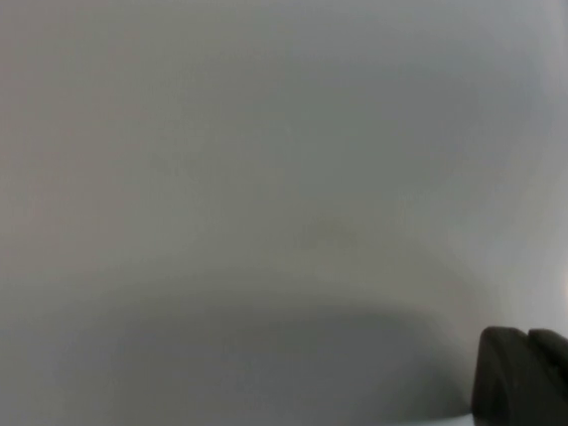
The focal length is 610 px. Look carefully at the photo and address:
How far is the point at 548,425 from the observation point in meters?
0.08

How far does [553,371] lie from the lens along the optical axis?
0.09 metres

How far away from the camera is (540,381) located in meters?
0.09

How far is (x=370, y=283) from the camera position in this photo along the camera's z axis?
161 mm

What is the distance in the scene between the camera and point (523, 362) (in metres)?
0.10

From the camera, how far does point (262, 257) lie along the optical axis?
5.94 inches

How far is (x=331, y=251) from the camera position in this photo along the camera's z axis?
15.8 centimetres

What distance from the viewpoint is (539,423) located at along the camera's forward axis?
8.0 cm
